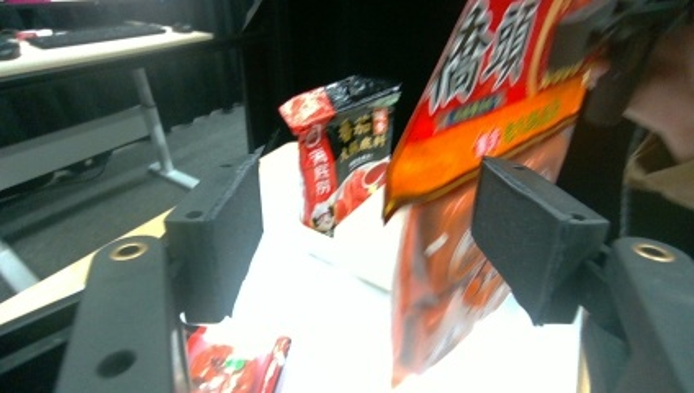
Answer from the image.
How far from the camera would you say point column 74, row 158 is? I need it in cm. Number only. 155.1
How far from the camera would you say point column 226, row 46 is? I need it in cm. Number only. 135.2
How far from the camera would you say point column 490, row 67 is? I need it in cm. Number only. 14.7
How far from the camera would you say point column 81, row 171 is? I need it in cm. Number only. 195.8
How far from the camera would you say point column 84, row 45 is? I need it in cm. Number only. 122.1
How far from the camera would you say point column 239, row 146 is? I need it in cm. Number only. 222.6
